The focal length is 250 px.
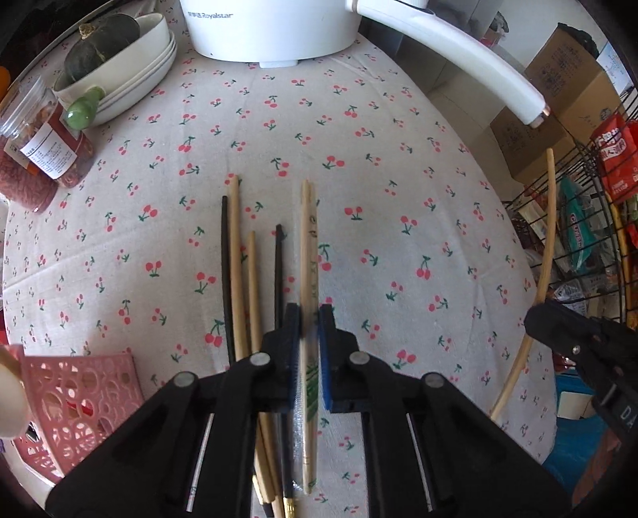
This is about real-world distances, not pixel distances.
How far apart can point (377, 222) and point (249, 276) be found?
0.095 metres

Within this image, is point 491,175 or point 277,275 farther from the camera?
point 491,175

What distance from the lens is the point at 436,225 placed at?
6.87 inches

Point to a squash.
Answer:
(99, 48)

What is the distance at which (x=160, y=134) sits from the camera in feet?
0.583

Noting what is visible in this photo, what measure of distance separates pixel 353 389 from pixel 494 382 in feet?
0.555

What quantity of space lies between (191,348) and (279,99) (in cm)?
21.8

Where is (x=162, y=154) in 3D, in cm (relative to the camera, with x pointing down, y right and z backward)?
(-8.2, -12.5, -17.2)

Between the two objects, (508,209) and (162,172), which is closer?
(162,172)

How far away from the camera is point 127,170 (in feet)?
0.543

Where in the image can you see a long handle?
(470, 57)

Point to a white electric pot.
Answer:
(275, 27)

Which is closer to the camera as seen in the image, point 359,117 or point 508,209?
point 359,117

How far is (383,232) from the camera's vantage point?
169 mm

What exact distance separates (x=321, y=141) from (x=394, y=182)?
67 millimetres

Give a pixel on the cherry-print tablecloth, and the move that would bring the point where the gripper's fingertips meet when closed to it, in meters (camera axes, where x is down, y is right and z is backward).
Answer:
(359, 179), offset (-0.089, 0.040, -0.049)

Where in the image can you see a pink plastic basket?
(76, 395)

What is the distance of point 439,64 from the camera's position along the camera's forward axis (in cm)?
48.3

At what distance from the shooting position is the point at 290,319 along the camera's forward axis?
105mm

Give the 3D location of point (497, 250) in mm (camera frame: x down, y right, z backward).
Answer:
(0, 170, -172)

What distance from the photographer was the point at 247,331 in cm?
14.1

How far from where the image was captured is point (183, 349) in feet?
0.446
